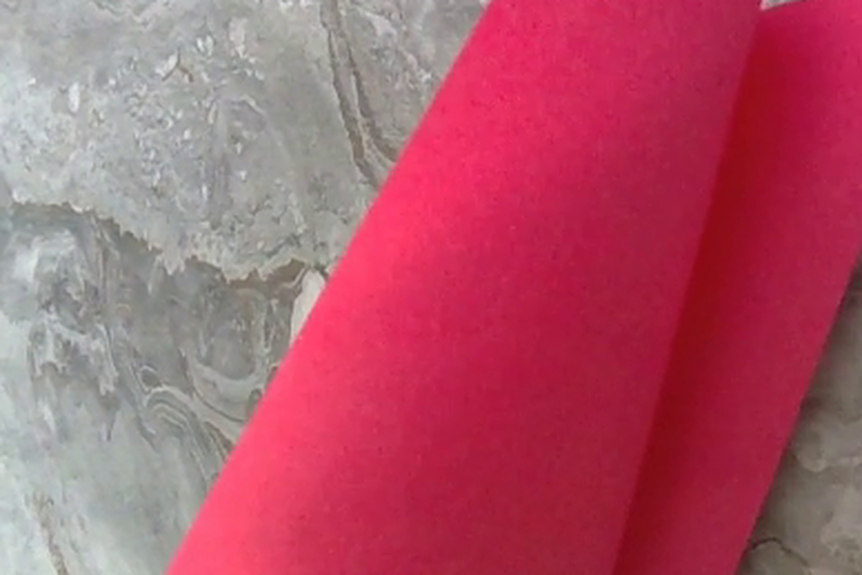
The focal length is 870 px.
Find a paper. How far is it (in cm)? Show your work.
Pixel: (467, 533)
Endpoints: (316, 310), (762, 491)
Size in the image = √((762 - 316)² + (491 - 310)²) = 481 px
True size ≈ 5.0 cm
Distance from the camera = focal length · true size / size in the image = 870 · 5.0 / 481 = 9.0 cm
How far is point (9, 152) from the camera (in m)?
0.35
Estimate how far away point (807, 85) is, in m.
0.08
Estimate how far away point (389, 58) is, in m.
0.16
